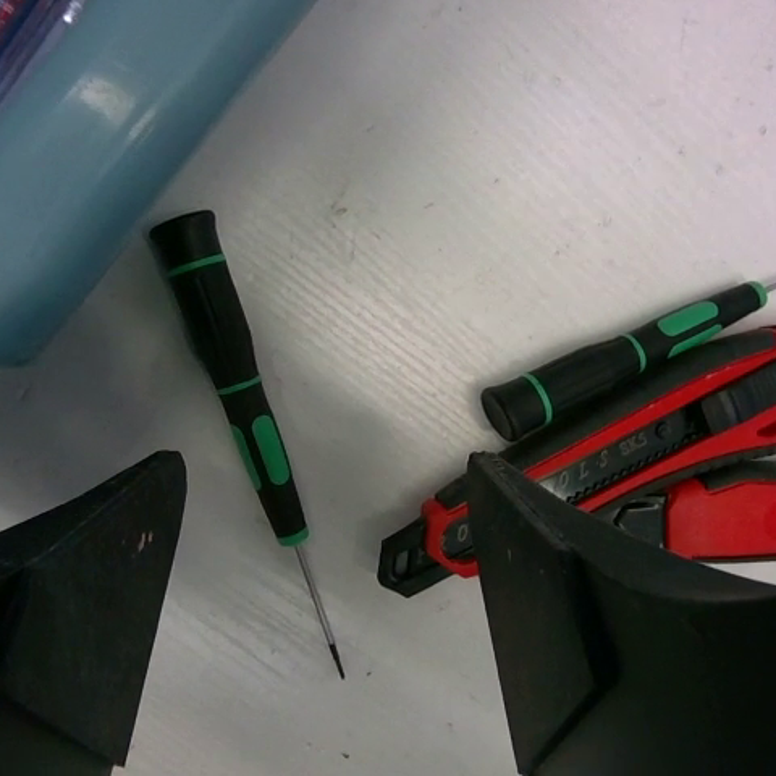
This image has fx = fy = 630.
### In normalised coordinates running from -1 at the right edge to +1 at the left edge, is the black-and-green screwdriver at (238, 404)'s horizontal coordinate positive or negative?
positive

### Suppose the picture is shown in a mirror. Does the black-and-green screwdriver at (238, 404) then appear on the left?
no

